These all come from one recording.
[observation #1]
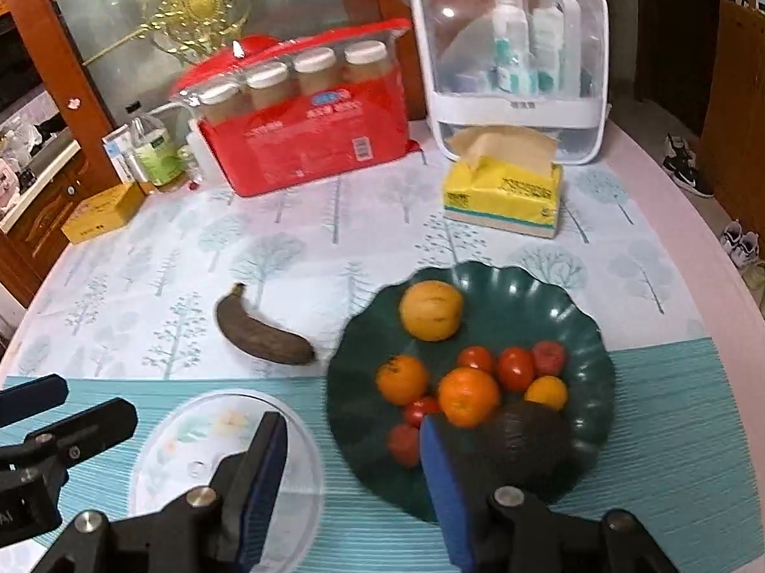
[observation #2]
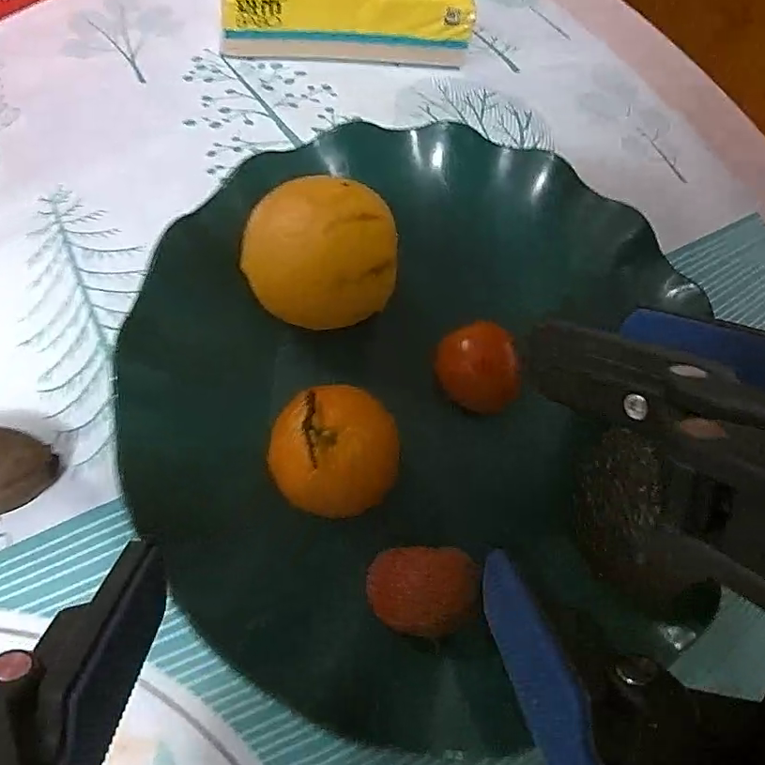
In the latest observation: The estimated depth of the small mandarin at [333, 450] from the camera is 15.7 centimetres.
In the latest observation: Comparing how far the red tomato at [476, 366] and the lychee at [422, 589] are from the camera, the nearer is the lychee.
